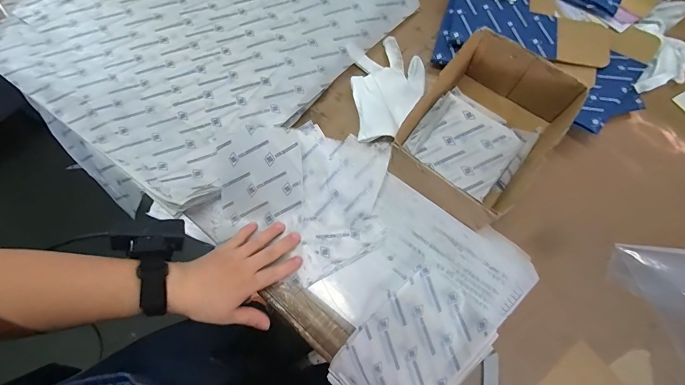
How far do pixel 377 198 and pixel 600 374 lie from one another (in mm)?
337

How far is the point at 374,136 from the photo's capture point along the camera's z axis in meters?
0.501

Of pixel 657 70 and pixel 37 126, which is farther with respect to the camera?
pixel 37 126

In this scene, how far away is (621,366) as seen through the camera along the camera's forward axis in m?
0.414

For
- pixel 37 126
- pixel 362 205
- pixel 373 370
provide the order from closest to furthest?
pixel 373 370 → pixel 362 205 → pixel 37 126

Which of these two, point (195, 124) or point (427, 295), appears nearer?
point (427, 295)

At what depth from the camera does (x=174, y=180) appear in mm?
464

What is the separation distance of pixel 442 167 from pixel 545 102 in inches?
6.73

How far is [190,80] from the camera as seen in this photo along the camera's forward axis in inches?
20.33

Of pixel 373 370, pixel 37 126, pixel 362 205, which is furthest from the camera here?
pixel 37 126

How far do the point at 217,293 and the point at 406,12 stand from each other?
50.3cm

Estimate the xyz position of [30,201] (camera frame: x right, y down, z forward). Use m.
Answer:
(-1.177, 0.035, 1.326)

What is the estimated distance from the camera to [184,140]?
0.488 meters

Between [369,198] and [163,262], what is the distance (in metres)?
0.257

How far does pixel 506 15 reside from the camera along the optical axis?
0.536 m

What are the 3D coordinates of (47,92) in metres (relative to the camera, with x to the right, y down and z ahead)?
(-0.430, -0.146, 0.512)

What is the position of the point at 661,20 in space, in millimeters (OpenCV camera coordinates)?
(503, -272, 555)

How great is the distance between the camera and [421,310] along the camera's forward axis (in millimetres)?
431

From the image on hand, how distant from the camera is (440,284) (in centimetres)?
44.2

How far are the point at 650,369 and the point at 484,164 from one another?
0.995ft

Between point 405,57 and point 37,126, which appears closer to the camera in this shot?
point 405,57

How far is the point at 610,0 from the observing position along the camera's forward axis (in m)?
0.537

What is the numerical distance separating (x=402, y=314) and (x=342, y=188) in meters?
0.179
